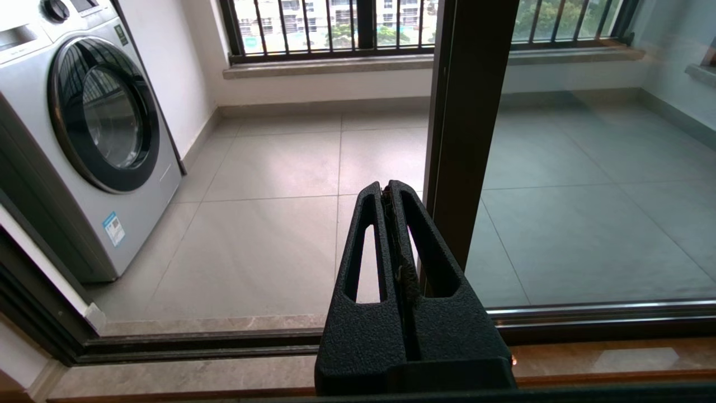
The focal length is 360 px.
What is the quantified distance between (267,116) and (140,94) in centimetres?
73.3

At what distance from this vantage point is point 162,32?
4.969ft

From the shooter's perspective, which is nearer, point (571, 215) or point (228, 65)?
point (571, 215)

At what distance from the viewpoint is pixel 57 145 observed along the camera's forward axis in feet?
3.119

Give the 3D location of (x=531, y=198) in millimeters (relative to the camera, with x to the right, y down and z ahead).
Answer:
(643, -15, 1346)

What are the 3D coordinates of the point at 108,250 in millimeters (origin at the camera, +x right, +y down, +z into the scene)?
(-804, 152, 1142)

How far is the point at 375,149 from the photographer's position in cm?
168.7

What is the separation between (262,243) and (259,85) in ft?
3.315

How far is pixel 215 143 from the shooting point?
179.5 centimetres

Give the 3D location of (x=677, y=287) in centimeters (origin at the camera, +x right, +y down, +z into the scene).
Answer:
(103.0, 27.5, 115.5)

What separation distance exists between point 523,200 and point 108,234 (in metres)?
1.440

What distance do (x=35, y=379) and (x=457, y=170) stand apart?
1105 millimetres

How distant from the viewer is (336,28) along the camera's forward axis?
190.0 cm

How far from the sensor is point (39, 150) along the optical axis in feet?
2.986

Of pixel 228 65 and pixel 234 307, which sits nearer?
pixel 234 307

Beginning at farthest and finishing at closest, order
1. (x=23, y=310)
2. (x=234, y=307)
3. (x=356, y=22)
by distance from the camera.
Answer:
(x=356, y=22) > (x=234, y=307) > (x=23, y=310)

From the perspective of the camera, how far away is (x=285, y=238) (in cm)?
134.2

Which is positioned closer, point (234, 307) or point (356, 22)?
point (234, 307)

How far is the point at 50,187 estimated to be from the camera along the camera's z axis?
0.970 meters

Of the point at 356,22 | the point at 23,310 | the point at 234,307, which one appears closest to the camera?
the point at 23,310

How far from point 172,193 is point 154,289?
44.7 centimetres

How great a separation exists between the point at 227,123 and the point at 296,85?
16.54 inches

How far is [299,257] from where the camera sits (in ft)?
4.193
